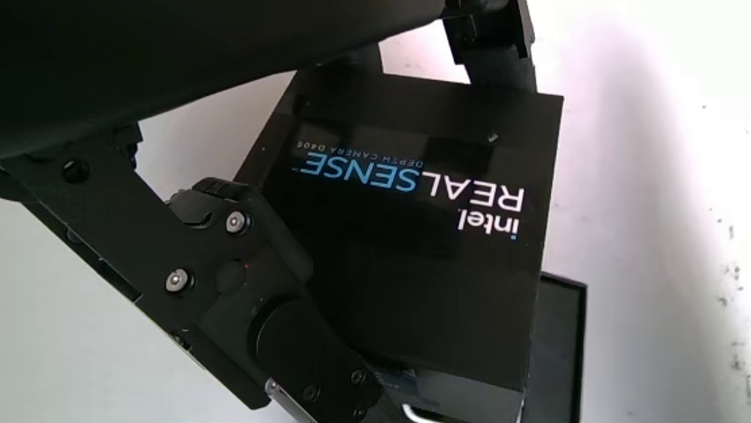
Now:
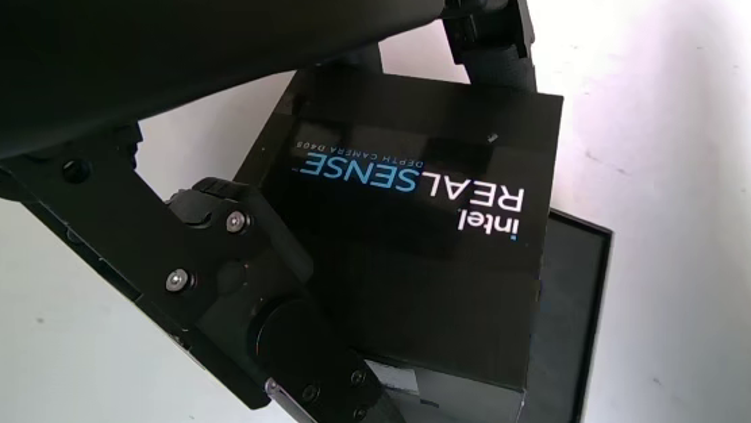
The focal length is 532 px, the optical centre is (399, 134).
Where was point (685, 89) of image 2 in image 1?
[629, 138]
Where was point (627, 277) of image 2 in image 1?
[595, 319]
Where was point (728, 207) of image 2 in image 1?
[675, 244]
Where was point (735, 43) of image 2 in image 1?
[666, 93]
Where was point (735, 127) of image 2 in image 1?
[674, 170]
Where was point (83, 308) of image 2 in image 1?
[73, 412]
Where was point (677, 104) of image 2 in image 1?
[623, 153]
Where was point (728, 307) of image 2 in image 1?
[684, 337]
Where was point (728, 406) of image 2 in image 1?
out of view
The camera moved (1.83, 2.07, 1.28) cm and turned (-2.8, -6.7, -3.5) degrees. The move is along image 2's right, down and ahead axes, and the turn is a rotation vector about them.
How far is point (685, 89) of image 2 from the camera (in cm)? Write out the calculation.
In image 1: (629, 138)
Lens distortion: small
Corrected for the turn = (629, 138) rotated by (2.8, 6.7, 3.5) degrees = (707, 128)
Shift in y = 128 - 89 = 39 px
Pixels from centre = 128 - 134 = -6 px
Depth = (focal length * move down - pixels from centre * move ahead) / shift = (532 * 2.07 - (-6) * 1.28) / 39 = (1101.24 - (-7.68)) / 39 = 1108.92 / 39 = 28.4 cm
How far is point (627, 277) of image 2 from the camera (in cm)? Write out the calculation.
In image 1: (595, 319)
Lens distortion: small
Corrected for the turn = (595, 319) rotated by (2.8, 6.7, 3.5) degrees = (654, 313)
Shift in y = 313 - 277 = 36 px
Pixels from centre = 313 - 134 = 179 px
Depth = (focal length * move down - pixels from centre * move ahead) / shift = (532 * 2.07 - 179 * 1.28) / 36 = (1101.24 - 229.12) / 36 = 872.12 / 36 = 24.2 cm
